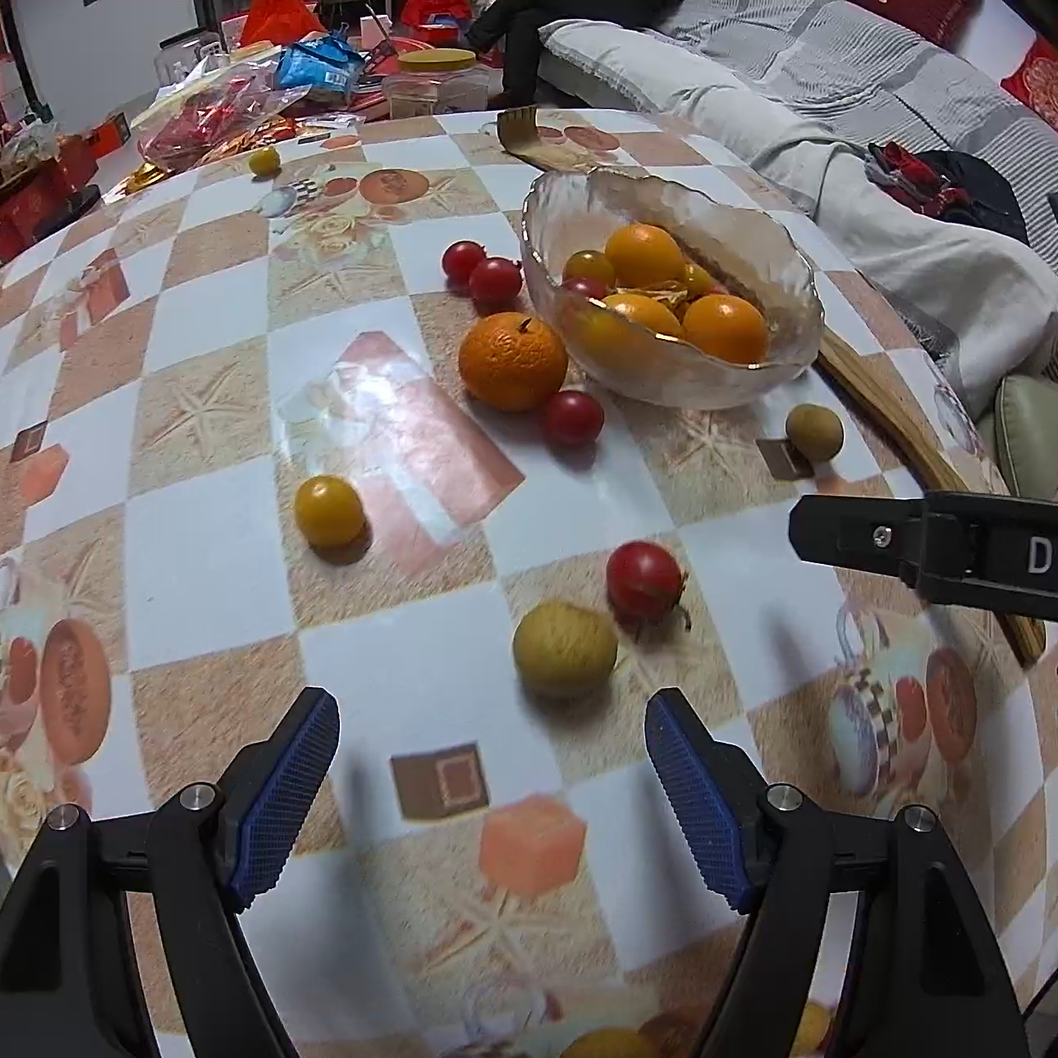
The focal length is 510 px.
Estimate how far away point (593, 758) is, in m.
0.14
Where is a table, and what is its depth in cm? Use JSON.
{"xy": [199, 575], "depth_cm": 14.9}
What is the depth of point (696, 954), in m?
0.11
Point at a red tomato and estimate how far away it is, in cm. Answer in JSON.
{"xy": [644, 579], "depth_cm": 13.9}
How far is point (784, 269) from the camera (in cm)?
16.9
